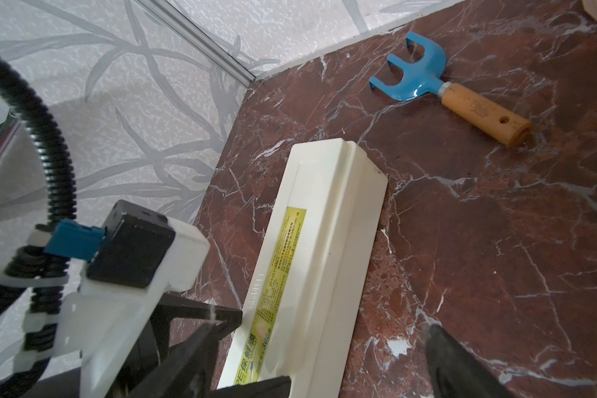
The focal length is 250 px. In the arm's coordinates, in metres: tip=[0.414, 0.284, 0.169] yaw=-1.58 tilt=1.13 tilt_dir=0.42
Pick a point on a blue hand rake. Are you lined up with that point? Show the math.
Blue hand rake: pixel (423, 78)
Spot straight below the gripper: (446, 338)
Gap right in the picture ≈ 0.037 m (measured parallel to the ground, though from here the point appears left of the landing spot)
Gap up in the picture ≈ 0.235 m
Picture right, in the arm's axes = (cos(yaw), sin(yaw)) = (cos(-1.58), sin(-1.58)) = (-0.009, -1.000)
Picture up, in the arm's axes = (-sin(yaw), cos(yaw)) = (1.000, -0.009)
Move = gap right × picture right + gap up × picture up = 0.037 × (-0.009, -1.000) + 0.235 × (1.000, -0.009) = (0.235, -0.039) m
New position = tip + move = (0.414, 0.284) + (0.235, -0.039) = (0.649, 0.245) m
Distance to move = √(0.235² + (-0.039)²) = 0.238 m
Lined up (within 0.02 m)? 0.238 ≥ 0.02, so no
